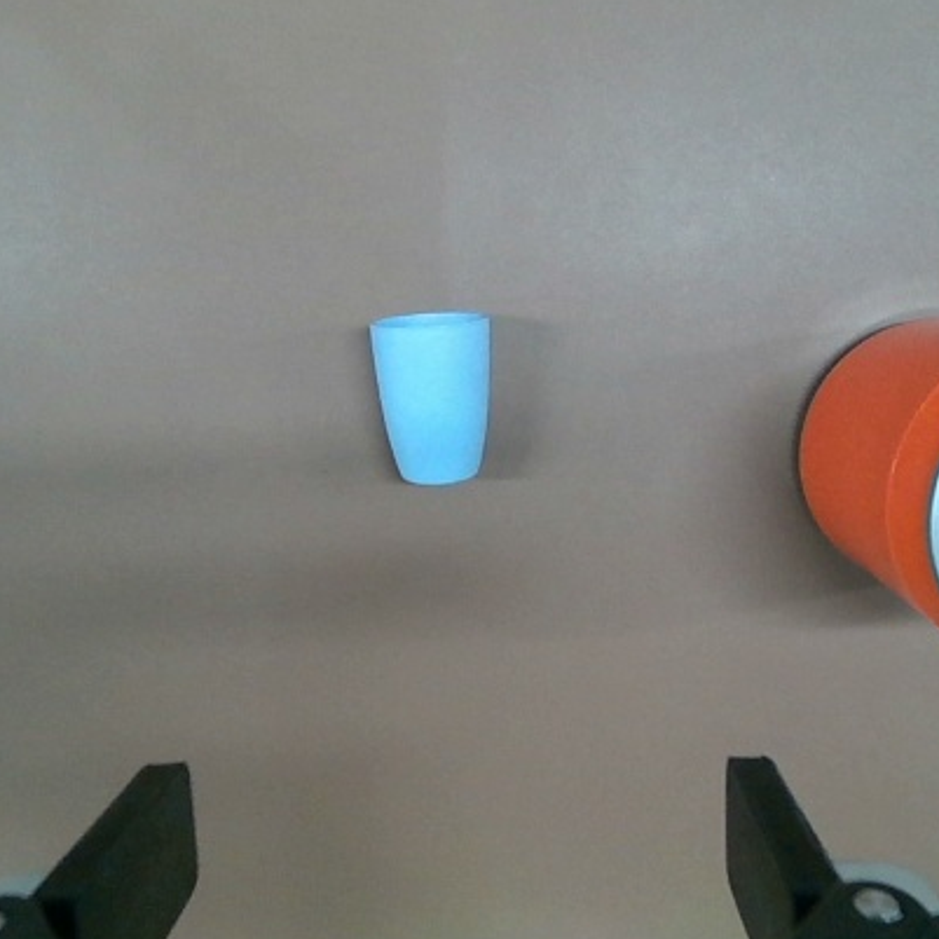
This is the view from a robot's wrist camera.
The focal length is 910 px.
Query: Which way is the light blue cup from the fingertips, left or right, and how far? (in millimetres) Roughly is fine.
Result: left 41 mm
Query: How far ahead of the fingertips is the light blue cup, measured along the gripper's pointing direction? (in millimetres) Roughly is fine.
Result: roughly 405 mm
